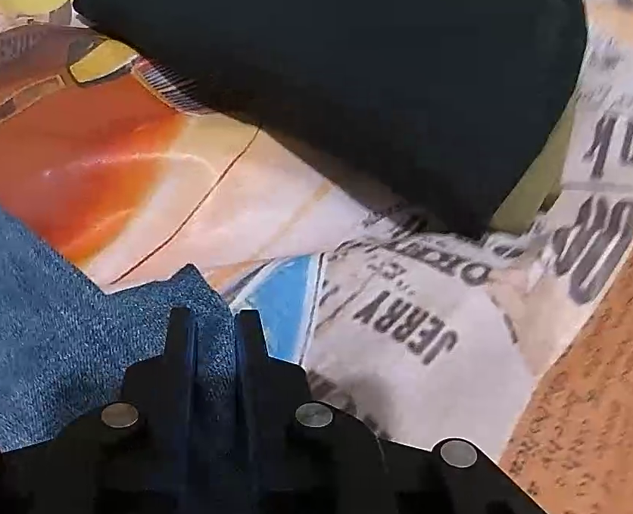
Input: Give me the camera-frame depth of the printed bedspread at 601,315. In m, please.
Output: Looks like 0.15 m.
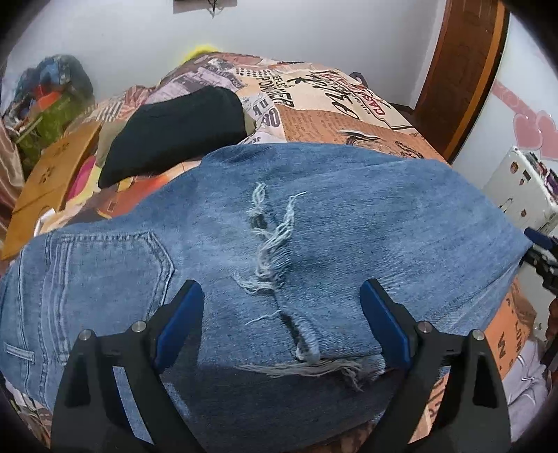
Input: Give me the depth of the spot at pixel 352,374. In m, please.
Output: Looks like 0.08 m.
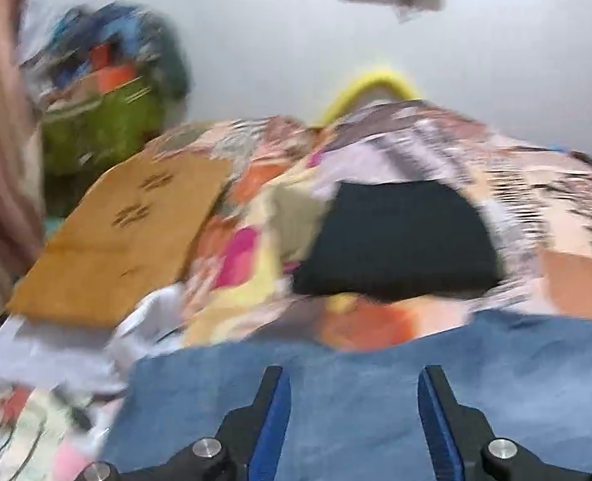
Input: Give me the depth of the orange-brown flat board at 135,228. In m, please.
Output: Looks like 0.67 m.
